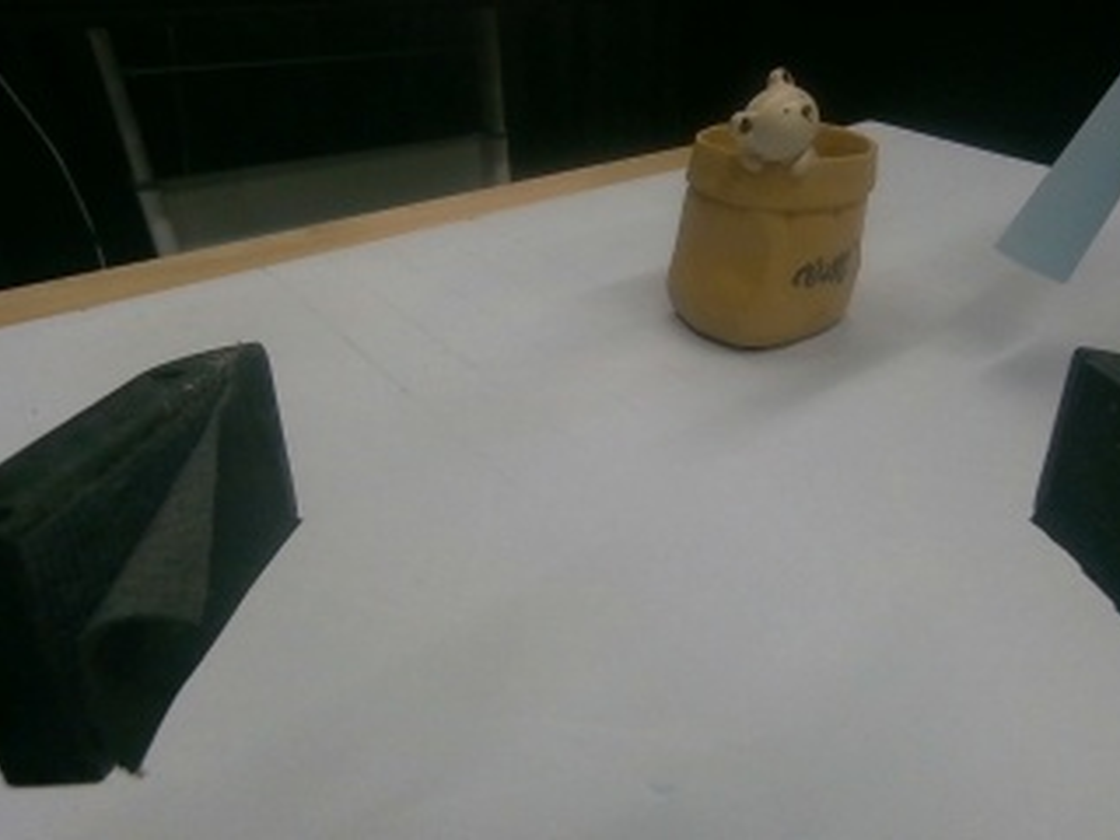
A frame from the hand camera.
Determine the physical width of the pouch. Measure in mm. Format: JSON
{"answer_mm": 73}

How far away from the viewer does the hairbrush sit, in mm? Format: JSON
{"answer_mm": 282}

